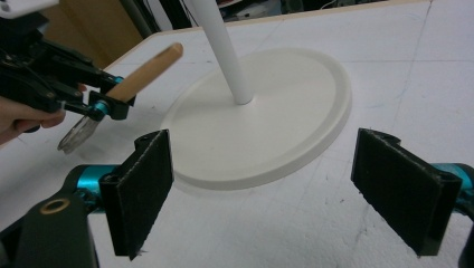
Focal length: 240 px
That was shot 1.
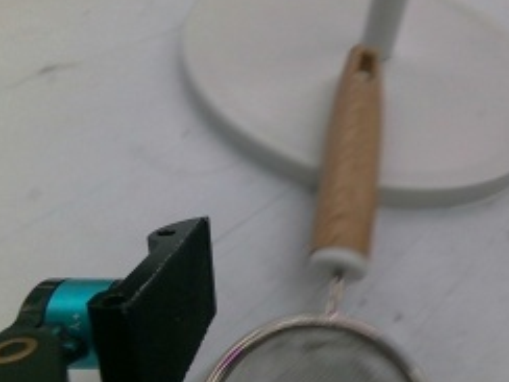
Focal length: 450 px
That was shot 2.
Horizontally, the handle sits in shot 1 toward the left.
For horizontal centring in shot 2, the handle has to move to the left.
